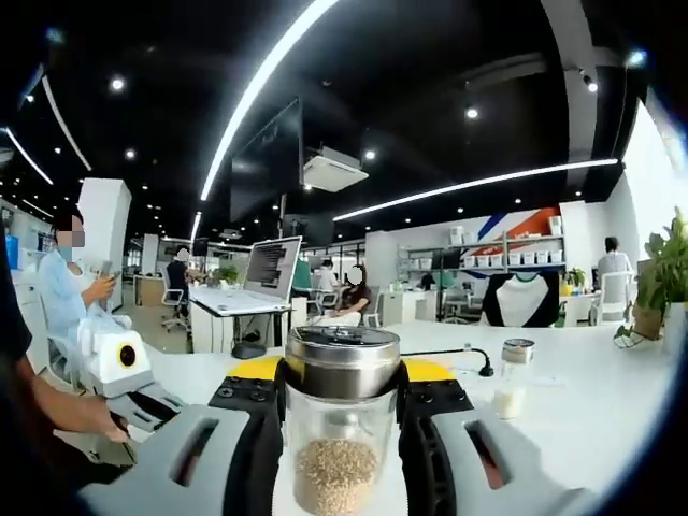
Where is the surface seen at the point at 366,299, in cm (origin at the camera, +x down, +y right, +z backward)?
(46.7, 26.6, -247.7)

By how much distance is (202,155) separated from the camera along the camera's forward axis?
304.4 cm

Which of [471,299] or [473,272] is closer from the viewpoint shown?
[471,299]

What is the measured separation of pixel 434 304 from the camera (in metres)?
3.96

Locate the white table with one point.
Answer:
[559,419]

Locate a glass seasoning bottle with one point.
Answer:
[340, 452]

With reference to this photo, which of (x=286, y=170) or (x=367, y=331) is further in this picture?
(x=286, y=170)

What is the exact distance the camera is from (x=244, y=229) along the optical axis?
578.0 centimetres

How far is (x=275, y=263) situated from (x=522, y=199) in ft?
17.47

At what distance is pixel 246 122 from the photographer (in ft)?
8.21

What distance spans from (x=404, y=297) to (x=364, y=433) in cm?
347.8

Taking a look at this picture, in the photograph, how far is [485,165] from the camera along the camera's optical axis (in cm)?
308.3

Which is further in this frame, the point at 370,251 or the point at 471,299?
the point at 370,251

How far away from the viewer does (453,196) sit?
14.698 feet

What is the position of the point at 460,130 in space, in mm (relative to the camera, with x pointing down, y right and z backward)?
(-1727, 1616, -2432)

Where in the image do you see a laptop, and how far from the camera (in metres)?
(268,282), 0.814 metres

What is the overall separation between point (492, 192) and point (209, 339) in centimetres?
545.1

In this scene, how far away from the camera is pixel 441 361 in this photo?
0.50 metres

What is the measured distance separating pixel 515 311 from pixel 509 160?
332.2 cm

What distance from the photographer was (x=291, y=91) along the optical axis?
2.05 meters
